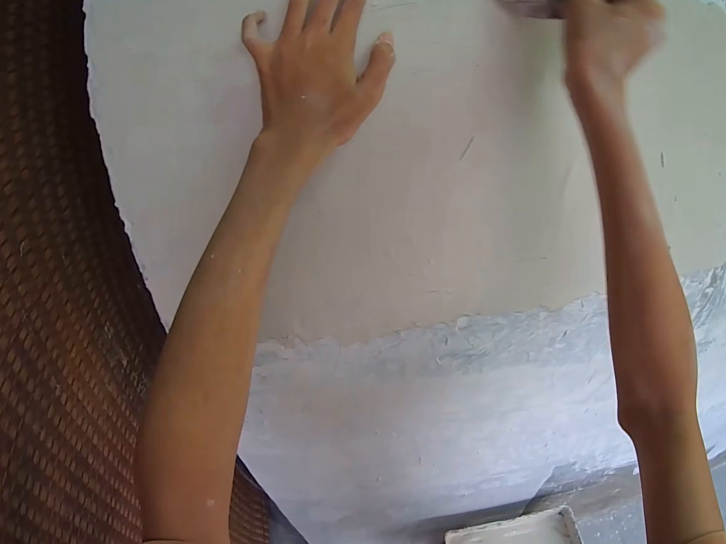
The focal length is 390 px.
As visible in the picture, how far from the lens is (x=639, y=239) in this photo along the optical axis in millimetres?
201

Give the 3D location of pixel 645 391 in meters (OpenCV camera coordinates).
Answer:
(0.195, 0.087, 0.210)

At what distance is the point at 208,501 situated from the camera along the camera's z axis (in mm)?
180

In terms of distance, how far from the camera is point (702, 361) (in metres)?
0.55

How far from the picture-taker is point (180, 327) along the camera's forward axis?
0.674 feet

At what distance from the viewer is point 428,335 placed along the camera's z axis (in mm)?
470

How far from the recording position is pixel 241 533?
1.10m

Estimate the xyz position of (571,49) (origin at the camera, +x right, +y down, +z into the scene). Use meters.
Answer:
(0.127, -0.145, 0.191)

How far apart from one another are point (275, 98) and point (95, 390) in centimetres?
54.8

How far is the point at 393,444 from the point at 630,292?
52.2 centimetres

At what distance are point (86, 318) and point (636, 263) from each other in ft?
2.26

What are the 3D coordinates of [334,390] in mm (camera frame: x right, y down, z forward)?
(-44, 166, 530)

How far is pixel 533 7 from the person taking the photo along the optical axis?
226 millimetres

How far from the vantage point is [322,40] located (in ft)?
0.80

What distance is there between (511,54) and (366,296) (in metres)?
0.29

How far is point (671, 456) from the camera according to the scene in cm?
17.7

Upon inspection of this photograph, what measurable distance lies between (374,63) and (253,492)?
1509 mm
